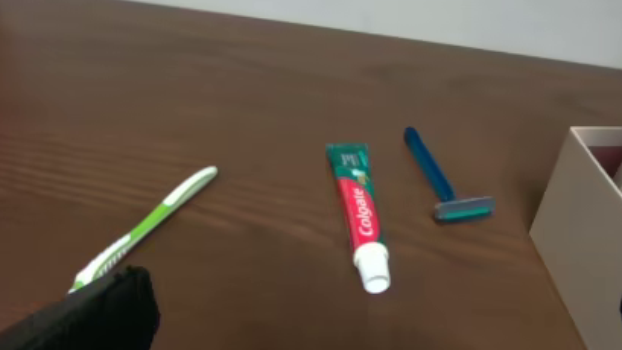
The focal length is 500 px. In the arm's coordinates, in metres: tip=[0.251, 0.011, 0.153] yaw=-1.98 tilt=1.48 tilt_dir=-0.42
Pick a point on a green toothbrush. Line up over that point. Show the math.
Green toothbrush: pixel (143, 230)
Where the gripper would land: below the image
Gap right in the image: about -0.127 m
Gap up in the image: about 0.159 m
Image right, in the arm's axes = (cos(yaw), sin(yaw)) = (cos(-1.98), sin(-1.98)) = (-0.398, -0.917)
Image up, in the arm's axes = (-sin(yaw), cos(yaw)) = (0.917, -0.398)
Move = gap right * image right + gap up * image up = -0.127 * (-0.398, -0.917) + 0.159 * (0.917, -0.398) = (0.196, 0.053) m
Target = tip + move = (0.251, 0.011) + (0.196, 0.053) = (0.447, 0.064) m
Distance to move = sqrt(0.196^2 + 0.053^2) = 0.203 m
Lined up to begin with (within 0.02 m)? 0.203 >= 0.02, so no
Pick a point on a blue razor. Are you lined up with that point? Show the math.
Blue razor: pixel (438, 177)
Where the gripper would land: below the image
Gap right in the image: about 0.067 m
Gap up in the image: about 0.236 m
Image right, in the arm's axes = (cos(yaw), sin(yaw)) = (cos(-1.98), sin(-1.98)) = (-0.398, -0.917)
Image up, in the arm's axes = (-sin(yaw), cos(yaw)) = (0.917, -0.398)
Move = gap right * image right + gap up * image up = 0.067 * (-0.398, -0.917) + 0.236 * (0.917, -0.398) = (0.190, -0.155) m
Target = tip + move = (0.251, 0.011) + (0.190, -0.155) = (0.441, -0.144) m
Distance to move = sqrt(0.190^2 + (-0.155)^2) = 0.245 m
Lined up (within 0.02 m)? 0.245 >= 0.02, so no
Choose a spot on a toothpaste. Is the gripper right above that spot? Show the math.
Toothpaste: pixel (361, 216)
Where the gripper would land: below the image
Gap right in the image: about 0.008 m
Gap up in the image: about 0.173 m
Image right, in the arm's axes = (cos(yaw), sin(yaw)) = (cos(-1.98), sin(-1.98)) = (-0.398, -0.917)
Image up, in the arm's axes = (-sin(yaw), cos(yaw)) = (0.917, -0.398)
Move = gap right * image right + gap up * image up = 0.008 * (-0.398, -0.917) + 0.173 * (0.917, -0.398) = (0.155, -0.076) m
Target = tip + move = (0.251, 0.011) + (0.155, -0.076) = (0.406, -0.065) m
Distance to move = sqrt(0.155^2 + (-0.076)^2) = 0.173 m
Lined up (within 0.02 m)? 0.173 >= 0.02, so no
